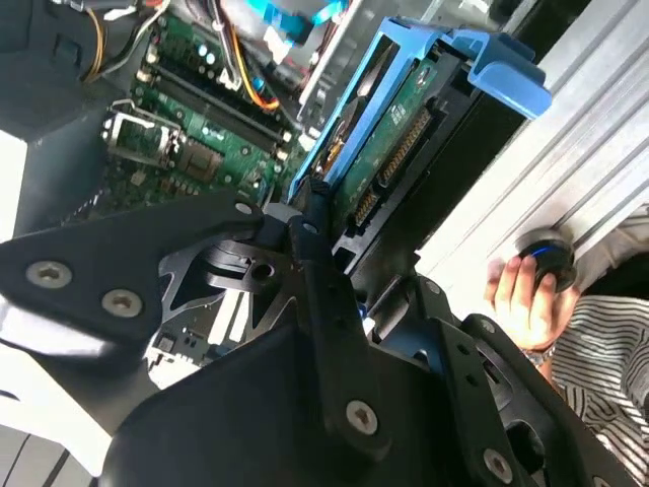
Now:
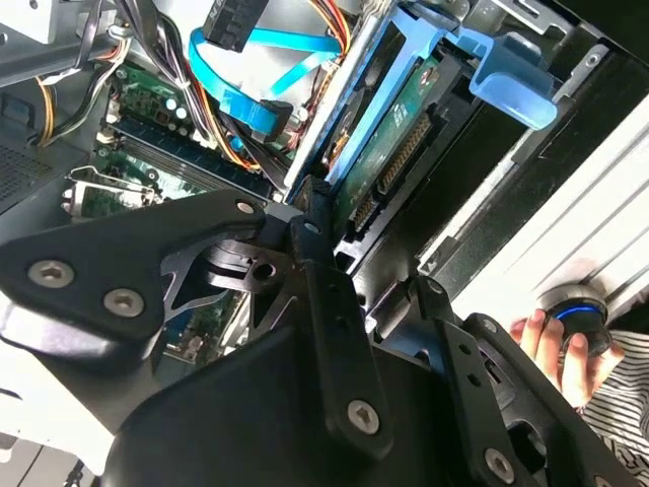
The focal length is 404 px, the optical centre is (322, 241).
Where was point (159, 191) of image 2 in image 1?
[184, 129]
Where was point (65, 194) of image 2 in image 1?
[105, 124]
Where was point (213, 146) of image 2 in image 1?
[236, 87]
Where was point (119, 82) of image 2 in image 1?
[159, 29]
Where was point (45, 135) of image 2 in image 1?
[92, 71]
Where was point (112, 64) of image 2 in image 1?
[155, 11]
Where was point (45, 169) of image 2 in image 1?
[89, 101]
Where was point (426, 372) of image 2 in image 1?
on the gripper
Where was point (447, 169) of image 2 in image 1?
moved
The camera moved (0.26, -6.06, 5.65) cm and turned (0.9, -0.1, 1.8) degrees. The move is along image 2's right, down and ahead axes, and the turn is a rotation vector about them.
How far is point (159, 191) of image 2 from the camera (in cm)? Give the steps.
In image 1: (184, 129)
Lens distortion: small
Without the rotation = (184, 129) rotated by (-0.9, 0.1, -1.8) degrees = (182, 140)
Disparity in y = 140 − 191 = -51 px
Pixels from centre = 140 − 241 = -101 px
Depth = (focal length × move down − pixels from centre × move ahead) ÷ disparity = (404 × (-6.06) − (-101) × 5.65) ÷ (-51) = (-2448.24 − (-570.65)) ÷ (-51) = -1877.59 ÷ (-51) = 36.8 cm
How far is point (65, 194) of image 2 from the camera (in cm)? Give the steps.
In image 1: (105, 124)
Lens distortion: small
Without the rotation = (105, 124) rotated by (-0.9, 0.1, -1.8) degrees = (103, 138)
Disparity in y = 138 − 194 = -56 px
Pixels from centre = 138 − 241 = -103 px
Depth = (focal length × move down − pixels from centre × move ahead) ÷ disparity = (404 × (-6.06) − (-103) × 5.65) ÷ (-56) = (-2448.24 − (-581.95)) ÷ (-56) = -1866.29 ÷ (-56) = 33.3 cm
